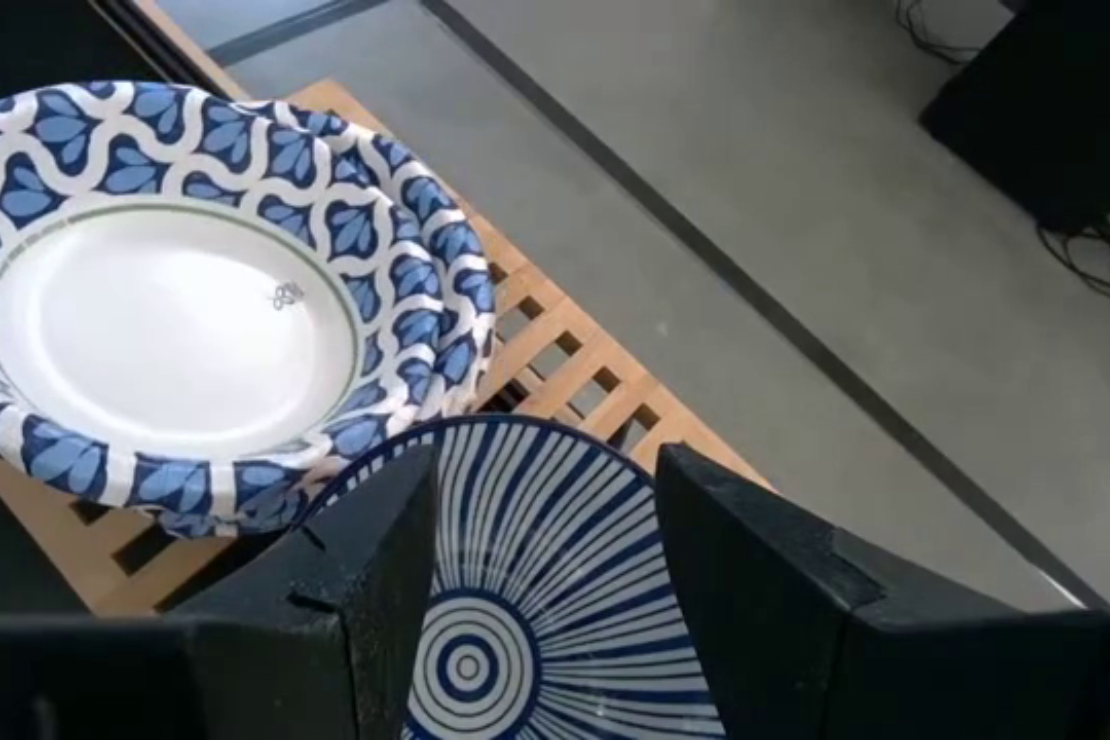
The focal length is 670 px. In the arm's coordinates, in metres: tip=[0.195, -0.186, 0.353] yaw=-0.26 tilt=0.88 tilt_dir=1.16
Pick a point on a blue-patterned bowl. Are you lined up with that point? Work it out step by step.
Blue-patterned bowl: at (72, 155)
Where the gripper would land if lowered straight down: (479, 589)
Error right in the image ≈ -0.164 m
Error up in the image ≈ 0.163 m
Image right, in the arm's axes = (cos(yaw), sin(yaw)) = (cos(-0.26), sin(-0.26)) = (0.966, -0.257)
Image up, in the arm's axes = (-sin(yaw), cos(yaw)) = (0.257, 0.966)
Move = error right × image right + error up × image up = -0.164 × (0.966, -0.257) + 0.163 × (0.257, 0.966) = (-0.117, 0.200) m
Goal = tip + move = (0.195, -0.186) + (-0.117, 0.200) = (0.078, 0.014) m
Length of the move = √((-0.117)² + 0.200²) = 0.232 m
Lined up (within 0.02 m)? 0.232 ≥ 0.02, so no
